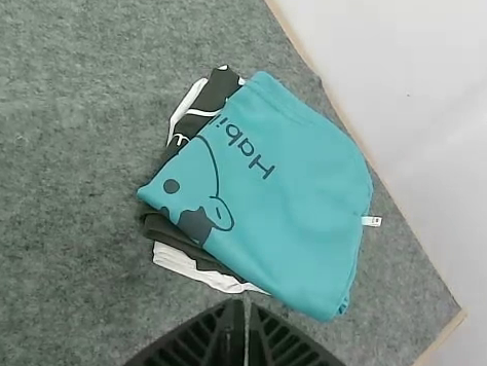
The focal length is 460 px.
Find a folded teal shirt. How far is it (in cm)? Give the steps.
Pixel: (265, 200)
Edge pixels: (200, 132), (357, 256)
Apparent size = sqrt((357 - 200)^2 + (256 - 132)^2) = 200 px
Physical size: about 13.9 cm
Distance from the camera = focal length * physical size / apparent size = 460 * 13.9 / 200 = 32.0 cm
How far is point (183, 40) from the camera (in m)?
0.414
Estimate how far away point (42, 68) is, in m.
0.324
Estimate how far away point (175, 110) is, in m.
0.375
